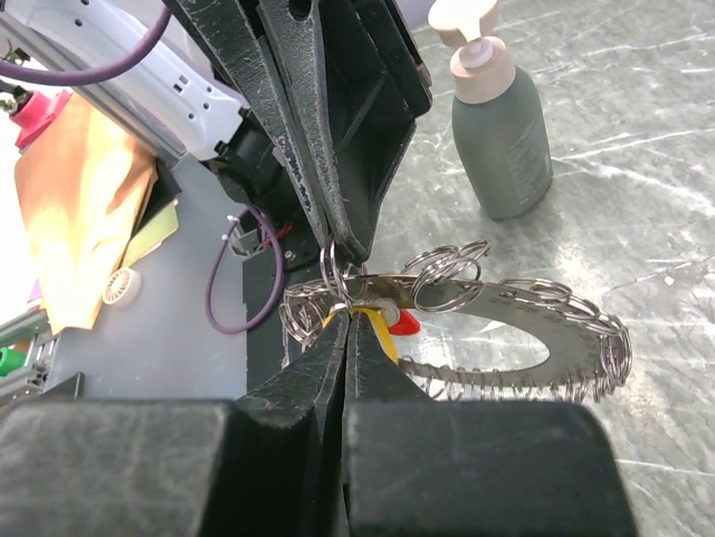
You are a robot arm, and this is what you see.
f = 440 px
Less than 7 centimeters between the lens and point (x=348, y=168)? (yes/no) no
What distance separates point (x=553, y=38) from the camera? 53 centimeters
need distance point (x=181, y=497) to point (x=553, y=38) 62 centimeters
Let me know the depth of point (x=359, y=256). 14 centimeters
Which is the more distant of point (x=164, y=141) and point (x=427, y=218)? point (x=164, y=141)
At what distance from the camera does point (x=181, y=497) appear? 3 centimeters
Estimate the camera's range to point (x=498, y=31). 58 centimeters
